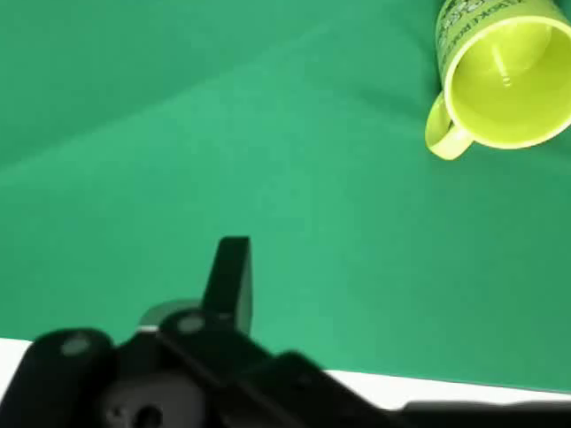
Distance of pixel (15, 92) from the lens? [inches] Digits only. 20.8
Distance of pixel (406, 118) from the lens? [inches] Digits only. 19.9
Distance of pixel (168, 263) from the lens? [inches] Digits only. 24.5
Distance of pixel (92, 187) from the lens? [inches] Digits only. 22.8
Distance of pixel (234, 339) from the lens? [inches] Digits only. 4.4
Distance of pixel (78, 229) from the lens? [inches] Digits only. 24.0
